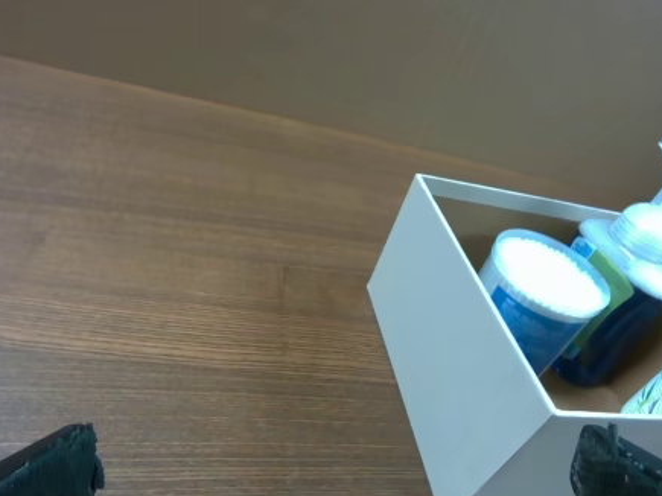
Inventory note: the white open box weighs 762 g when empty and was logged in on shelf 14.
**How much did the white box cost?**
Can't tell from the photo.

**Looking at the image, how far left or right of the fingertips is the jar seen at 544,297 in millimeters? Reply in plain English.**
The side offset from the fingertips to the jar seen at 544,297 works out to 125 mm right.

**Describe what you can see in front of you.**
A white open-topped box holding several containers sits at the right of a brown wood-grain surface, with dark gripper tips showing at the bottom corners.

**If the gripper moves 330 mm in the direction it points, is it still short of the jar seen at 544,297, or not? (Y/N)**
N

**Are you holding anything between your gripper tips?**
No, nothing.

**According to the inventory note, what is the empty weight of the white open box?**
The white open box weighs 762 g when empty.

